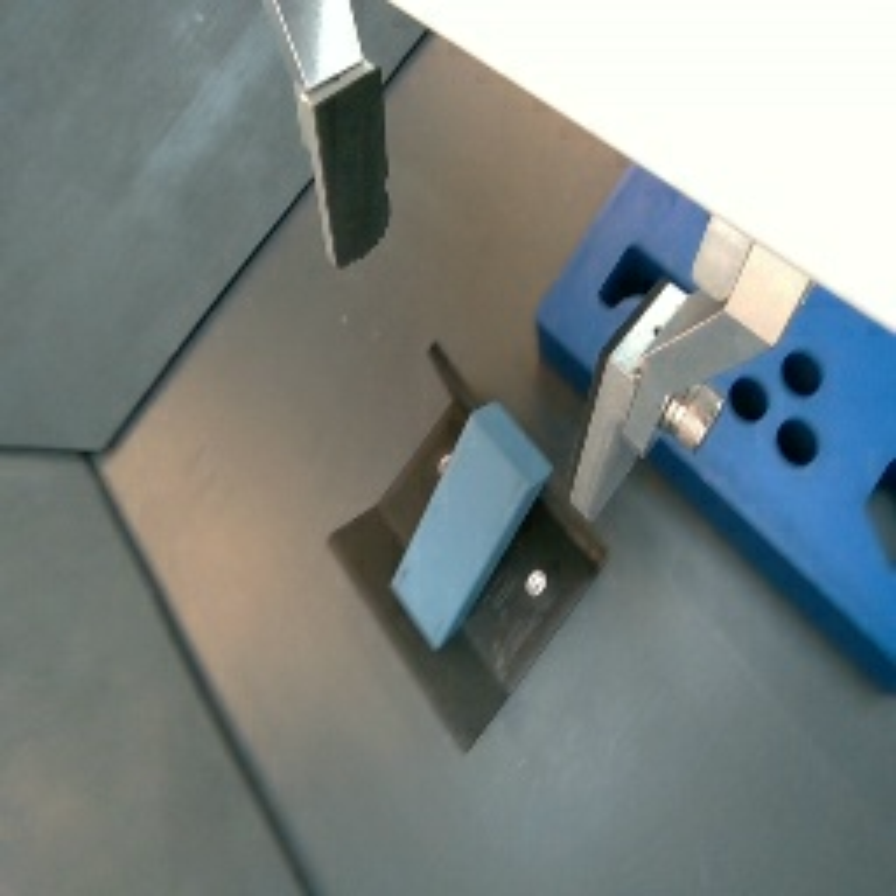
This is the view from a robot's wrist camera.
Is the light blue block seen at x=491, y=477 more than 9 centimeters wide from edge to edge? Answer: nope
The blue board seen at x=831, y=526 is the destination. Which way should the light blue block seen at x=491, y=477 be pushed: left or right? Answer: right
